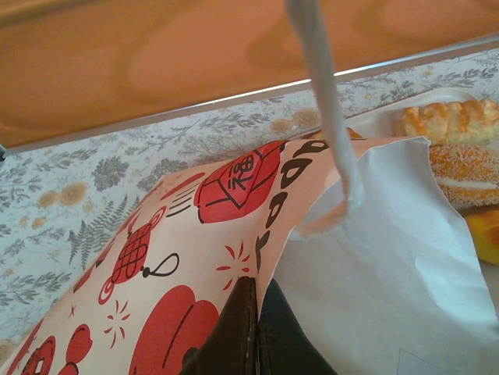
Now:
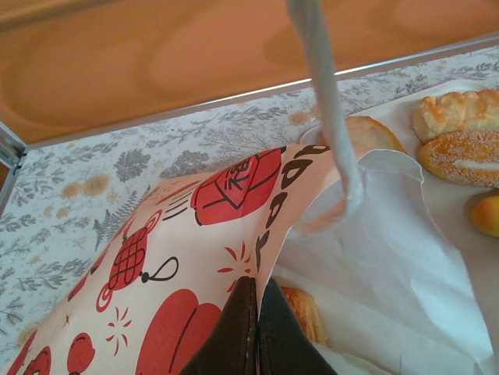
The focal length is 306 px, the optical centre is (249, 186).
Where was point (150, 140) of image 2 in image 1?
[130, 147]
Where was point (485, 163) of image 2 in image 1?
[464, 181]
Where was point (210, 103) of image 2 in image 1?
[191, 108]
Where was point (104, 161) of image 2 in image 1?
[82, 168]
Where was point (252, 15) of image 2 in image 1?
[231, 18]
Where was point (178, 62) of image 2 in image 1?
[158, 66]
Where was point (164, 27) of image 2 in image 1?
[140, 31]
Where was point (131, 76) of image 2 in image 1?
[109, 80]
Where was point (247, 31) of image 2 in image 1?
[227, 35]
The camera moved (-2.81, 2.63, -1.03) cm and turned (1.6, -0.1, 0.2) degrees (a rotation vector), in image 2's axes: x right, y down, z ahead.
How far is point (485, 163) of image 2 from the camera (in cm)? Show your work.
Same point in image 1: (464, 181)
Lens distortion: small
With the camera's turn undone = (464, 181) rotated by (-1.6, 0.1, -0.2) degrees = (465, 189)
Shift in y = 189 - 163 = 26 px
Pixels from centre = 189 - 186 = 3 px
Depth = (focal length × move down - pixels from centre × move ahead) / shift = (306 × 2.63 - 3 × (-1.03)) / 26 = (804.78 - (-3.09)) / 26 = 807.87 / 26 = 31.1 cm
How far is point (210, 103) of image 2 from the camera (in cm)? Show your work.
Same point in image 1: (191, 108)
Lens distortion: small
With the camera's turn undone = (191, 108) rotated by (-1.6, 0.1, -0.2) degrees = (192, 117)
Shift in x = 192 - 210 = -18 px
Pixels from centre = 192 - 249 = -57 px
Depth = (focal length × move right - pixels from centre × move ahead) / shift = (306 × (-2.81) - (-57) × (-1.03)) / (-18) = (-859.86 - 58.71) / (-18) = -918.57 / (-18) = 51.0 cm
